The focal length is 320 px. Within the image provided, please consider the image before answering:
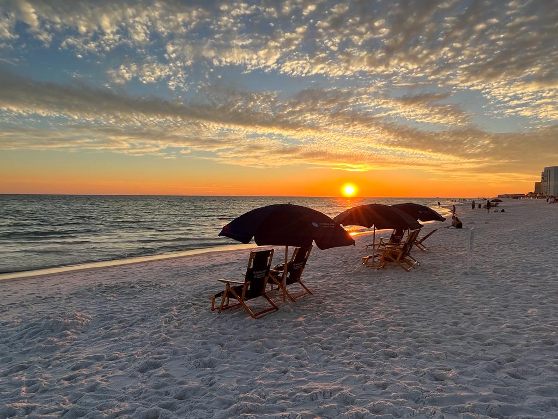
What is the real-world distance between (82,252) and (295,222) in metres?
16.3

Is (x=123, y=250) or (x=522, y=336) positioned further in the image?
(x=123, y=250)

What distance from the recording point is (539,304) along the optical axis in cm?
605

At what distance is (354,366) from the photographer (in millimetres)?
4164

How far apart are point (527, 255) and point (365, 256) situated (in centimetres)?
532

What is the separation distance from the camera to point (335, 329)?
213 inches

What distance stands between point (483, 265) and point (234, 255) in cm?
1014

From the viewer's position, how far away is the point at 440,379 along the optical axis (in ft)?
12.3

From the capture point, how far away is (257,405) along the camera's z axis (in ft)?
11.1

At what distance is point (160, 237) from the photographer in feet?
81.6

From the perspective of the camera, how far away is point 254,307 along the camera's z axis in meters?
6.74

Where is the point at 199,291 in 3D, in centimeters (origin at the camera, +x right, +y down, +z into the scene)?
(-199, 206, 814)

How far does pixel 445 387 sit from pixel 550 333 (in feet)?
8.16

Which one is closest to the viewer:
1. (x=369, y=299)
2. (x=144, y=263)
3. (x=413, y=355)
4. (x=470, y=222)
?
(x=413, y=355)

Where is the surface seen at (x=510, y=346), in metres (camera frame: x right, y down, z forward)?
(3.21, 1.90, 4.48)

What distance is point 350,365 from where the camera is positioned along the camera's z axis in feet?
13.7

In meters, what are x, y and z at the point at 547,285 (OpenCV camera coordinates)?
(6.05, 1.71, 7.28)

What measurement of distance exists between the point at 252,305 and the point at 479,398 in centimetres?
440

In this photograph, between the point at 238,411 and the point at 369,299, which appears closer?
the point at 238,411

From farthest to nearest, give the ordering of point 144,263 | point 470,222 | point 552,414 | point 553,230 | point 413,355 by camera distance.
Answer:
point 470,222
point 553,230
point 144,263
point 413,355
point 552,414

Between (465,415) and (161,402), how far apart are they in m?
3.09

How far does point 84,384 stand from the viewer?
393 cm

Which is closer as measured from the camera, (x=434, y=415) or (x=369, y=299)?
(x=434, y=415)
